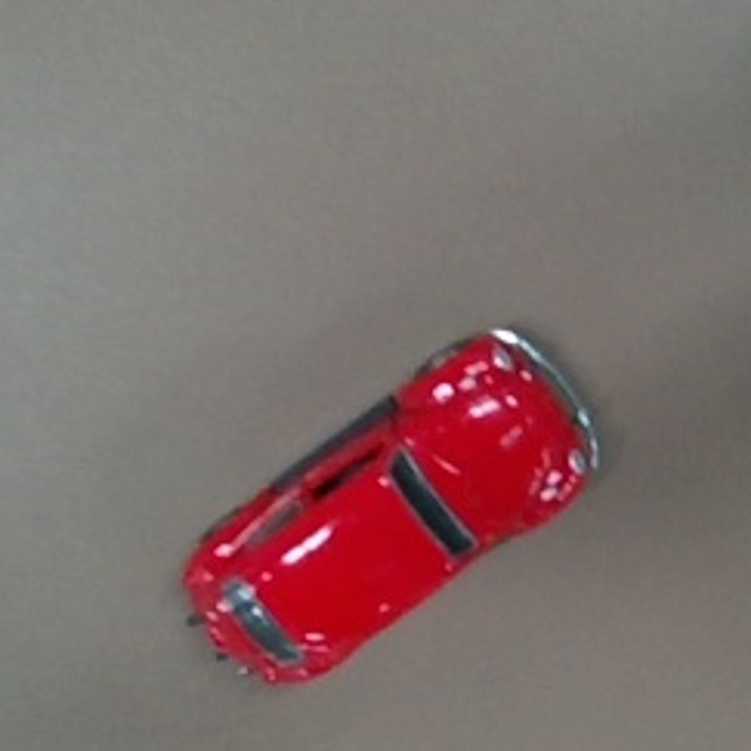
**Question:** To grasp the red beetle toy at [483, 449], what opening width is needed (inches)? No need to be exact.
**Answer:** 2

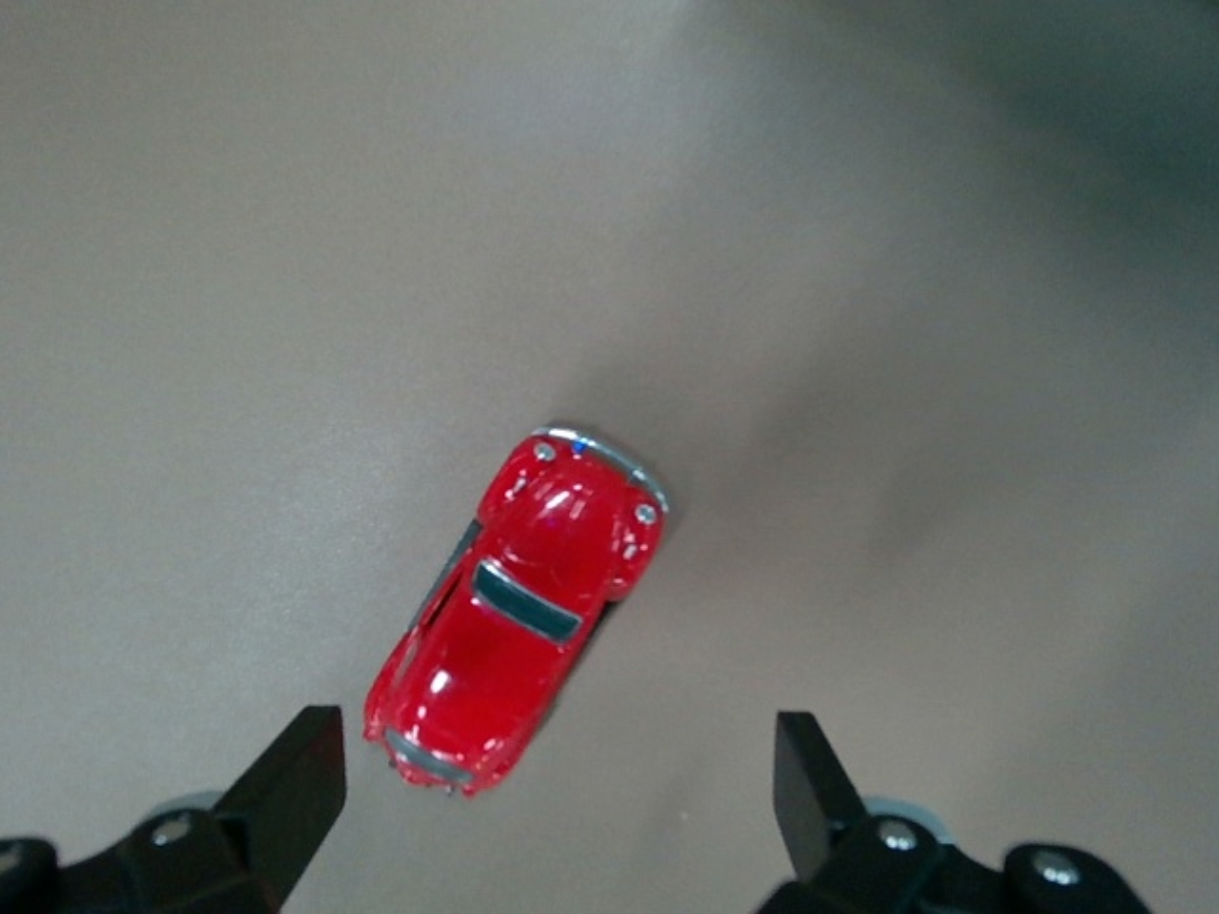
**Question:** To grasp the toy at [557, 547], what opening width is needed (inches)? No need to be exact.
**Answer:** 2

